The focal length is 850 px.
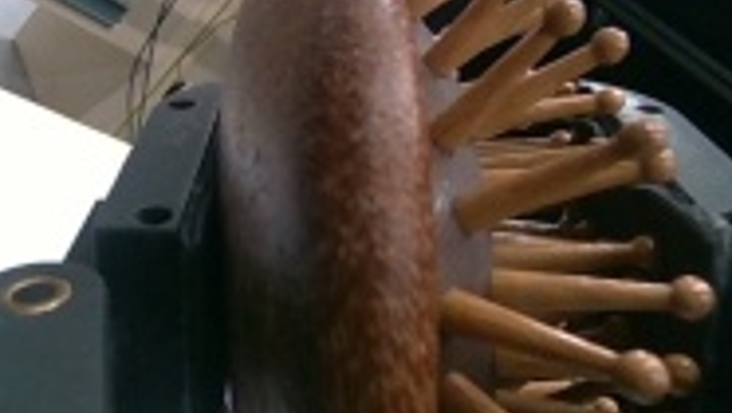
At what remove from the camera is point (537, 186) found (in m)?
0.092

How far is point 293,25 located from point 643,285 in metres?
0.043

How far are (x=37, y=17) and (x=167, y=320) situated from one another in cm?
221.5

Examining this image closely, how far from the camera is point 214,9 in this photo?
169.5 cm

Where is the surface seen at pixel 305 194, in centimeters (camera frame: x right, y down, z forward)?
(-0.5, -0.1, 7.2)

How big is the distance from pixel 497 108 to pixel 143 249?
0.044m

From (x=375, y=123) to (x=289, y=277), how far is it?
0.59 inches

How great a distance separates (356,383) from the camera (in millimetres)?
69

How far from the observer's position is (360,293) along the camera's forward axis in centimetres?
6.9

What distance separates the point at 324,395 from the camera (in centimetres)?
7.0

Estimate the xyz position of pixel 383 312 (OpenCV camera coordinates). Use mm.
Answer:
(1, 8, 69)

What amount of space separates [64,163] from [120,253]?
42.5cm

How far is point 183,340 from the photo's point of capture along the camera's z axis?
84mm

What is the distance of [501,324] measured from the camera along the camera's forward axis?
0.272 ft

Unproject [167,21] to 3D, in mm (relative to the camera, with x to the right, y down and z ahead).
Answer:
(-402, -373, 1669)

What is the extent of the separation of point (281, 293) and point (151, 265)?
0.052 feet

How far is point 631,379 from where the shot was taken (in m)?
0.080

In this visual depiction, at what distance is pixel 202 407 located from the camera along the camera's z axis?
3.47 inches
